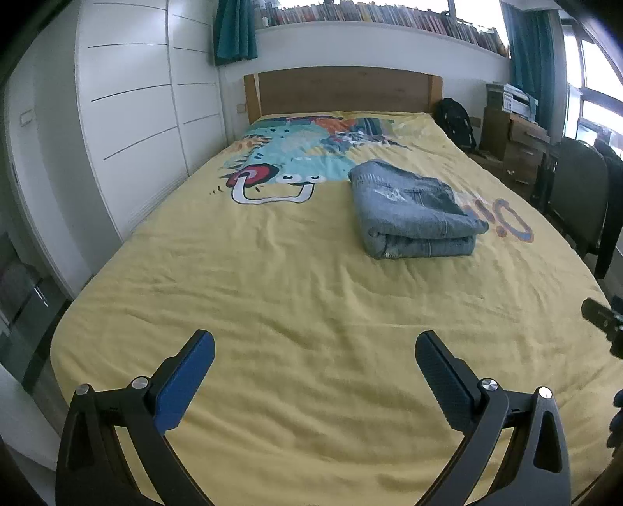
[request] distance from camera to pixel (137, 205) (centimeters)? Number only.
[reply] 94.1
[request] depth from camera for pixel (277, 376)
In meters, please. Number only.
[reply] 0.266
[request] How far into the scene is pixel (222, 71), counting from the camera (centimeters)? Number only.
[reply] 143.7
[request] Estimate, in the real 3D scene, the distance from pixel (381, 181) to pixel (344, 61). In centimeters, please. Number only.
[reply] 160.4
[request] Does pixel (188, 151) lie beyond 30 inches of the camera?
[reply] yes
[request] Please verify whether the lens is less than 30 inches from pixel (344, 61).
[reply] no
